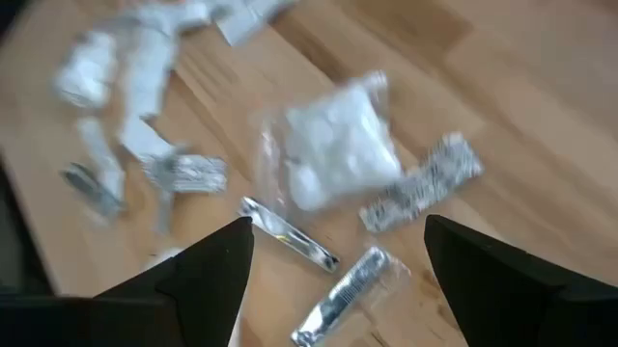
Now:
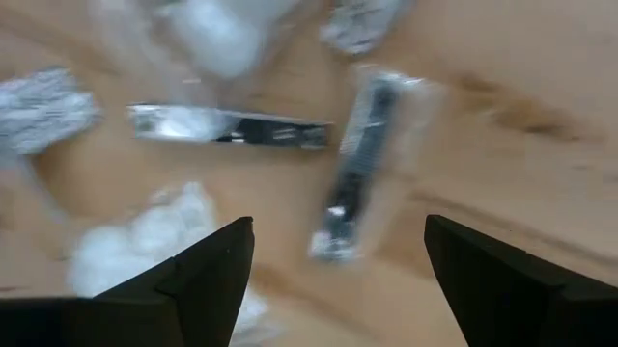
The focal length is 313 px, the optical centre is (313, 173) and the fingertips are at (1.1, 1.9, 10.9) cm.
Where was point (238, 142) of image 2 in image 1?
[286, 244]
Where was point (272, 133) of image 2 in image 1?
[308, 249]
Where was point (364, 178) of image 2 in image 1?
[347, 304]
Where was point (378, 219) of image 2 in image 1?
[344, 337]
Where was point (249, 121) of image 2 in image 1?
[298, 236]
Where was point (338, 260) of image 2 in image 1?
out of view
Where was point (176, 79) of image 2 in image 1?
[274, 196]
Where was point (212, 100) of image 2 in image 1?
[285, 215]
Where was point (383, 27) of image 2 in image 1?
[388, 224]
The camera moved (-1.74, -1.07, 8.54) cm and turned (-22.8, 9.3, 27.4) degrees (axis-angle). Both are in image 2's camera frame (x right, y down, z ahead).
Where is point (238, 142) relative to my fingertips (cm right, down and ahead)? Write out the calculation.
Match in image 1: (286, 244)
Lens distortion: small
With the camera's turn undone = (286, 244) rotated by (22.8, -9.3, -27.4) degrees = (243, 139)
Shift in x = 243 - 238 = 5 px, too small to triangulate
Estimated depth ≈ 13.0 cm
Right of the camera = (x - centre x) * depth / focal length = (238 - 313) * 13.0 / 313 = -3.1 cm
Down from the camera = (y - centre y) * depth / focal length = (142 - 173) * 13.0 / 313 = -1.3 cm
From the fingertips = (right, down, depth) - fingertips = (-3.1, -1.3, 13.0) - (1.1, 1.9, 10.9) = (-4.2, -3.2, 2.1) cm
Is that point where the fingertips would close? no
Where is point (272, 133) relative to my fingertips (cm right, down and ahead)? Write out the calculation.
Match in image 1: (308, 249)
Lens distortion: small
With the camera's turn undone = (308, 249) rotated by (22.8, -9.3, -27.4) degrees = (264, 133)
Shift in x = 264 - 272 = -8 px, too small to triangulate
Estimated depth ≈ 12.7 cm
Right of the camera = (x - centre x) * depth / focal length = (272 - 313) * 12.7 / 313 = -1.7 cm
Down from the camera = (y - centre y) * depth / focal length = (133 - 173) * 12.7 / 313 = -1.6 cm
From the fingertips = (right, down, depth) - fingertips = (-1.7, -1.6, 12.7) - (1.1, 1.9, 10.9) = (-2.8, -3.5, 1.8) cm
Is that point where the fingertips would close? no
